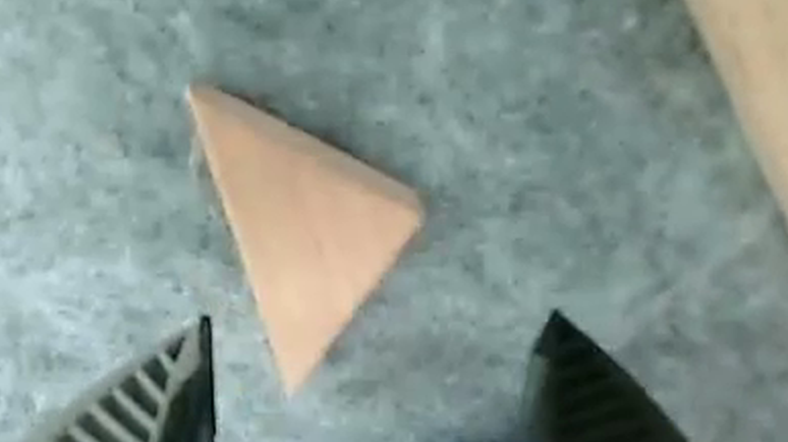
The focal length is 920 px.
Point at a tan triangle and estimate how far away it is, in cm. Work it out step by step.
Pixel: (322, 225)
Opposite edges: (237, 241), (402, 184)
Apparent size = sqrt((402 - 237)^2 + (241 - 184)^2) = 175 px
True size: about 2.3 cm
Depth = focal length * true size / apparent size = 920 * 2.3 / 175 = 12.1 cm
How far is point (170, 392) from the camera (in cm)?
10.8
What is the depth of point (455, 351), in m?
0.139
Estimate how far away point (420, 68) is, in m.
0.119
